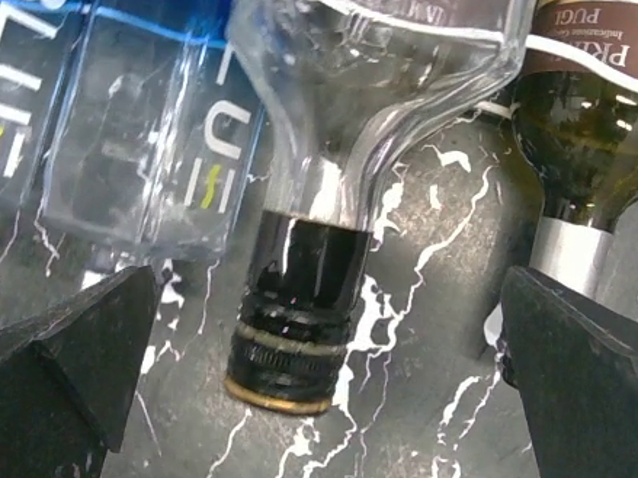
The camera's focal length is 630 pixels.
Operator: To make 'the wine bottle at (609, 140) is ___ the camera than the ribbed black cap at (301, 284)' false, which would you put in the blank, closer to or farther from?
Robot: closer to
Operator: If a point cloud filter discards everything beyond a cutoff distance, which of the wine bottle at (609, 140) or the ribbed black cap at (301, 284) could survive while the other is cut?
Robot: the ribbed black cap
Operator: With the camera looking straight north, which compass direction, east or west, leads from the blue bottle at (160, 114) toward the ribbed black cap at (301, 284)?
Robot: east
Operator: Plotting raw top-origin pixel (x, y) centers on a standard y-up chart, which point sits nearer the chart's bottom, the blue bottle at (160, 114) or the ribbed black cap at (301, 284)?
Robot: the blue bottle
Operator: After rotating the frame by 180°, which direction from the wine bottle at (609, 140), left or right, would you look to find the ribbed black cap at (301, 284)?
Robot: right
Operator: If I want to set a napkin beside the wine bottle at (609, 140) on the side away from the blue bottle at (160, 114), which side of the wine bottle at (609, 140) is that in the image, left or right?
Robot: right
